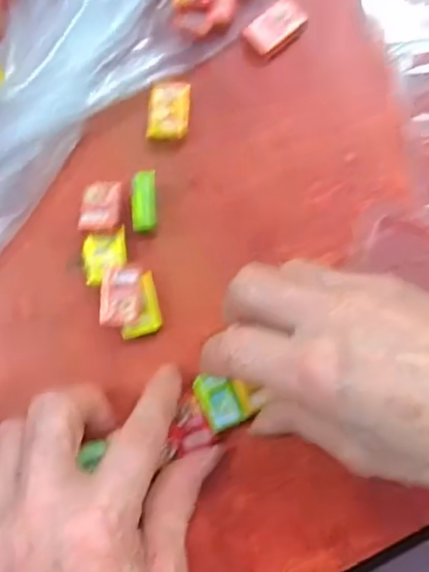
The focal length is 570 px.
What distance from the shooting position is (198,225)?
27.2 cm

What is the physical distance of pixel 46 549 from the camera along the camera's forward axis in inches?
7.65

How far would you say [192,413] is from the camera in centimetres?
25.5

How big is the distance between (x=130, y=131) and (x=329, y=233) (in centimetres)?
10.5

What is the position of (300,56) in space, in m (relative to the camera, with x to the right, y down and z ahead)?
(0.040, -0.107, 0.278)

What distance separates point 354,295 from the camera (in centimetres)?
20.8

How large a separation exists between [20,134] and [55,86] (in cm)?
2.6

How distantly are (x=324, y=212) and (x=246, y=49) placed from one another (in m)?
0.09

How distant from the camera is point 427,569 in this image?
1.089 ft

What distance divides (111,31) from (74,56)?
0.068 ft

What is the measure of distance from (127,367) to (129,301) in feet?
0.10

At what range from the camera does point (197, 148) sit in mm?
278

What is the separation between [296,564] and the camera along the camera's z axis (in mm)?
253

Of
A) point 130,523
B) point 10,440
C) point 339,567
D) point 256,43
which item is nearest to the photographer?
point 130,523

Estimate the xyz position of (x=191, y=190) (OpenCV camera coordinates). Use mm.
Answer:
(-11, -45, 275)

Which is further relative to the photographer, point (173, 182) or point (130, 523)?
point (173, 182)

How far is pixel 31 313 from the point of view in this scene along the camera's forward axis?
27.1cm

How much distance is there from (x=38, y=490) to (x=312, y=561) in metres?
0.13

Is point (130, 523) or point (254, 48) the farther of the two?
point (254, 48)

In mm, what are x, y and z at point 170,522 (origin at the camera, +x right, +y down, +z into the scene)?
(-18, 97, 230)

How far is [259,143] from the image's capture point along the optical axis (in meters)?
0.28

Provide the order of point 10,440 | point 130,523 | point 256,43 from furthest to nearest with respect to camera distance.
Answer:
point 256,43 > point 10,440 > point 130,523

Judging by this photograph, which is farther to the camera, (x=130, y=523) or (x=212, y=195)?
(x=212, y=195)
